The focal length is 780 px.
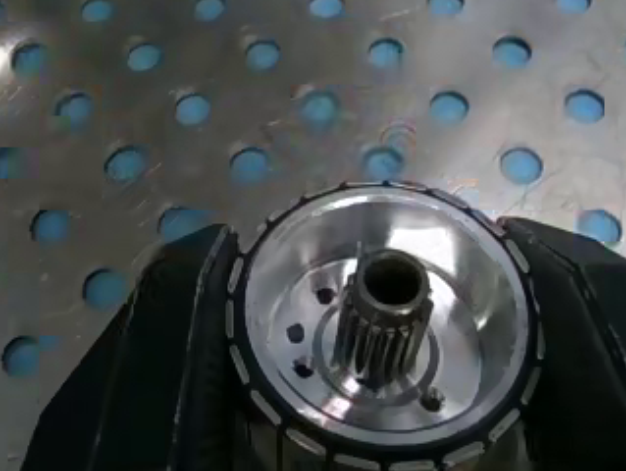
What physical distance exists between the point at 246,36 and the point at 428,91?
34 millimetres

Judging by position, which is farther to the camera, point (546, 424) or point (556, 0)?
point (556, 0)

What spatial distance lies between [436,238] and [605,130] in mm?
51

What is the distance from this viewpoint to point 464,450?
0.09 m

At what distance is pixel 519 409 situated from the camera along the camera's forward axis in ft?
0.27

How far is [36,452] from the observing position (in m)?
0.06

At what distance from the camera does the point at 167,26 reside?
139 mm

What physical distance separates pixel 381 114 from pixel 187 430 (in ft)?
0.25

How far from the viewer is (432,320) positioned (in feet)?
0.30

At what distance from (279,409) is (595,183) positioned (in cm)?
6.8

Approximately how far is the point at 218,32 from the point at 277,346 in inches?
2.84

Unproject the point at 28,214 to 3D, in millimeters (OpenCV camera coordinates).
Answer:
(-47, -3, 124)

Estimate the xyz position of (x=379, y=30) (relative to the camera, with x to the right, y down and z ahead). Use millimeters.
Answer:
(12, -36, 135)

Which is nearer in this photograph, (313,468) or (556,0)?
(313,468)

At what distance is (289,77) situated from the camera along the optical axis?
133 mm

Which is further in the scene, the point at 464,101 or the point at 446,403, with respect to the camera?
the point at 464,101

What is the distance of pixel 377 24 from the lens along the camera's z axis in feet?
0.45

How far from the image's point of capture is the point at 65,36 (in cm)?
13.9

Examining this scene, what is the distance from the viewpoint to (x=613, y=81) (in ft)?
0.42

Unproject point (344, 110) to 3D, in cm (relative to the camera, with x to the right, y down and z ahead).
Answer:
(0.5, -2.1, 13.0)
